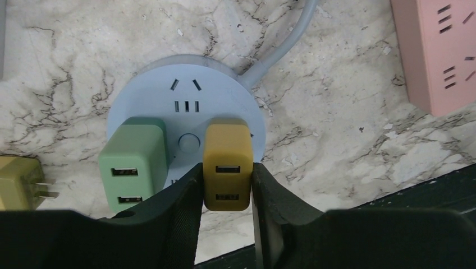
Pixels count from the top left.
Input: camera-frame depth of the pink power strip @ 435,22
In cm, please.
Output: 15.0 centimetres
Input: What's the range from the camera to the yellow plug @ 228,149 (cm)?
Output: 12.4 centimetres
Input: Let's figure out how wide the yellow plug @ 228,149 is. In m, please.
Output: 0.025 metres
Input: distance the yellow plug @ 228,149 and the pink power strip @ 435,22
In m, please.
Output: 0.151 metres
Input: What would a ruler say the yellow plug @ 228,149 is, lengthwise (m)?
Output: 0.055 metres
